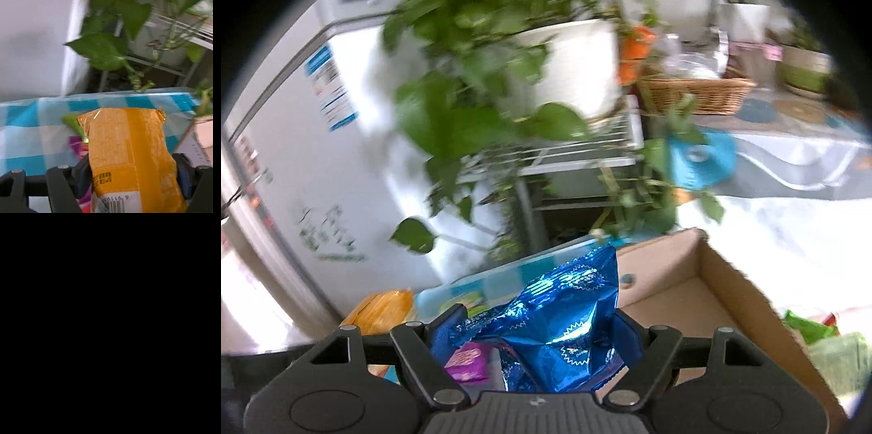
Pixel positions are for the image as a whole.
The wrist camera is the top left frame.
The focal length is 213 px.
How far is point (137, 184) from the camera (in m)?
0.107
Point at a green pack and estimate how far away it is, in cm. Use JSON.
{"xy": [71, 119], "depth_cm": 31.7}
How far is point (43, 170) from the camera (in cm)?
25.1
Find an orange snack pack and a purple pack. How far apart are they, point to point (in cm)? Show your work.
Orange snack pack: at (131, 149), depth ~ 12.4 cm
Purple pack: at (77, 145), depth ~ 27.5 cm
Difference across the image ~ 7.9 cm
Depth difference = 27.5 - 12.4 = 15.1 cm
Total distance = sqrt(difference across the image**2 + depth difference**2) = sqrt(7.9**2 + 15.1**2) = 17.0 cm
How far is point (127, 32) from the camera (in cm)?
27.8
